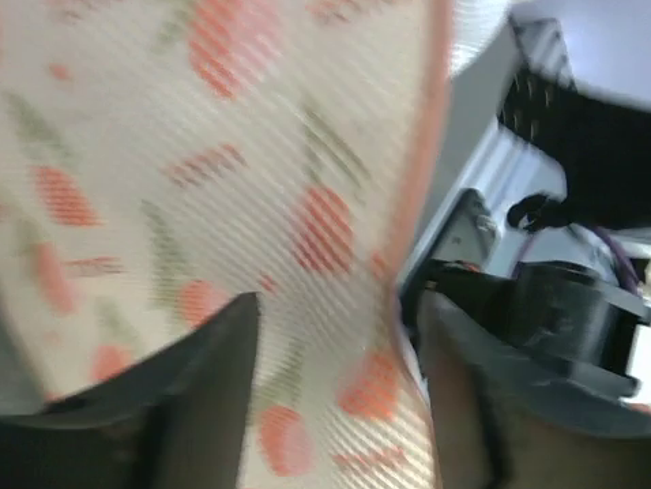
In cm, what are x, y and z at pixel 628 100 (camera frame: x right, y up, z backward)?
(32.1, 15.3, -55.2)

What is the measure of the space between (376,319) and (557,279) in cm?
21.7

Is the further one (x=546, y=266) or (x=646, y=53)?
(x=646, y=53)

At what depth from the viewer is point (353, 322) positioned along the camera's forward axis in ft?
0.507

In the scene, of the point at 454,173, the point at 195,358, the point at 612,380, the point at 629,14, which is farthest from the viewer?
the point at 629,14

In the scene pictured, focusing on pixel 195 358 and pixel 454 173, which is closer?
pixel 195 358

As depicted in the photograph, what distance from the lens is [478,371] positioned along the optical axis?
89mm

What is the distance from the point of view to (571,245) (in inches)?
24.23

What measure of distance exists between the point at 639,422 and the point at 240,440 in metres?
0.094

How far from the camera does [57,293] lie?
196 mm

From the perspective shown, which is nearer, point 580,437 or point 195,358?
point 580,437

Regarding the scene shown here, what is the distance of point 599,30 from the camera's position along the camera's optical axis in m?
0.505

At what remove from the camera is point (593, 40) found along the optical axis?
1.700 ft

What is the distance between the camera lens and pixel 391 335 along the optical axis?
0.154 meters

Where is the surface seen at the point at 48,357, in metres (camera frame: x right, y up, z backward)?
(-0.109, -0.045, -0.211)

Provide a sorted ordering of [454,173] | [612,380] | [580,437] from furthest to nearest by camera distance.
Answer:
[454,173]
[612,380]
[580,437]

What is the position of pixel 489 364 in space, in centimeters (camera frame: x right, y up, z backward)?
(2.8, -2.1, -9.2)

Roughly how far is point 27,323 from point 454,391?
0.589 feet

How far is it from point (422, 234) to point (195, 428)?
354 mm

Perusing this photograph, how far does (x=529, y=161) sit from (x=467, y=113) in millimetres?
117

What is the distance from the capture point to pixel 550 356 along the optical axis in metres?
0.317

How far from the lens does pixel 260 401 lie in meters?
0.164

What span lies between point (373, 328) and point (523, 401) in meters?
0.081
